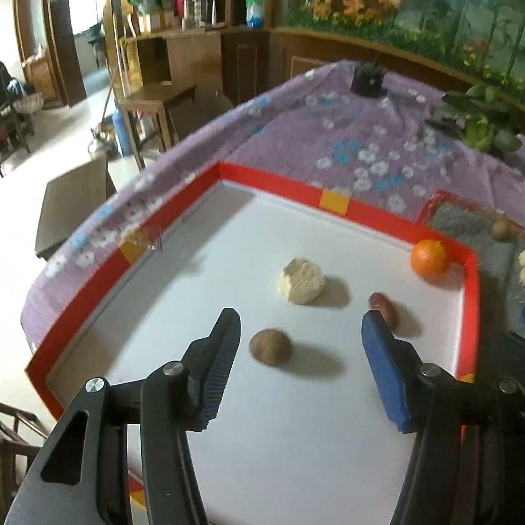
To line the pale yellow chunk up horizontally with the green plant in the image, which way should it not slide, right or left?
Left

Scanning sideways across the image, starting from which edge, left or right, would the orange located at (430,259) turn up sooner?
Right

A time-of-flight sensor at the camera times light round trips. Which gives the shorter round trip: the orange located at (430,259) or the green plant?
The orange

Cutting a taut straight cable from the camera to each object, which object, the orange located at (430,259) or the green plant, gets the longer cable?
The green plant

Trimming a strip off just one side edge, which side, left or right, would you crop to cut out the round brown fruit located at (271,347) but keep the green plant?
Left

If you crop this photo a little at a time from the top edge, which of the round brown fruit located at (271,347) or the green plant gets cut off first?
The green plant

